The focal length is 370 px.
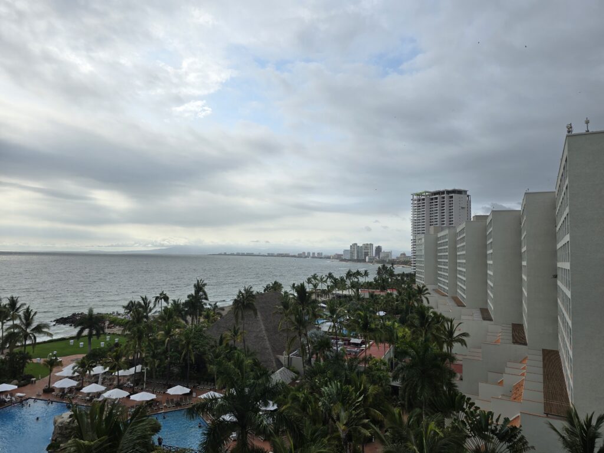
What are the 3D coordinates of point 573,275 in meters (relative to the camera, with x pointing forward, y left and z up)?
(22.14, -16.31, -2.92)

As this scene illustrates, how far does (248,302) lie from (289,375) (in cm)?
1252

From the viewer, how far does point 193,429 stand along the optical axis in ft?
101

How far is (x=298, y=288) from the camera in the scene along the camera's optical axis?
42.3 m

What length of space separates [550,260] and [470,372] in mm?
13436

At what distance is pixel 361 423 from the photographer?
65.3ft

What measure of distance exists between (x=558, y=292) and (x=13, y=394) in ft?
177

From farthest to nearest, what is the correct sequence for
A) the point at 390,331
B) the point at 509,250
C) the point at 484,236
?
the point at 484,236, the point at 509,250, the point at 390,331

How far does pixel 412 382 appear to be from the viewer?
24109 mm

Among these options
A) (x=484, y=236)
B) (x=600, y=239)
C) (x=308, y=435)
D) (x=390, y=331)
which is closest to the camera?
(x=308, y=435)

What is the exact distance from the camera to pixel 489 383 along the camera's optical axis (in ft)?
107

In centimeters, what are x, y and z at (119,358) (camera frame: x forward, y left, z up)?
(4041, 2000, -1444)

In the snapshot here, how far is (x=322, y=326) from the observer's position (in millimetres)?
70188

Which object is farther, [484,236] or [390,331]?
[484,236]

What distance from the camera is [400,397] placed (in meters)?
25.3

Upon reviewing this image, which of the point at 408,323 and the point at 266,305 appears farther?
the point at 266,305

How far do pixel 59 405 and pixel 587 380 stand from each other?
141 ft

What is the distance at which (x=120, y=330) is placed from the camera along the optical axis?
242ft

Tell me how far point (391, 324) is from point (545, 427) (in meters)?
24.5

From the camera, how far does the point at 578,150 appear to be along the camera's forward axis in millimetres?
22141

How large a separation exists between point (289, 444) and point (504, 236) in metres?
42.0

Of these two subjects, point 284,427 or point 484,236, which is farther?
point 484,236

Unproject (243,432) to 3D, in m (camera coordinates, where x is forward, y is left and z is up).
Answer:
(16.98, 2.70, -9.49)
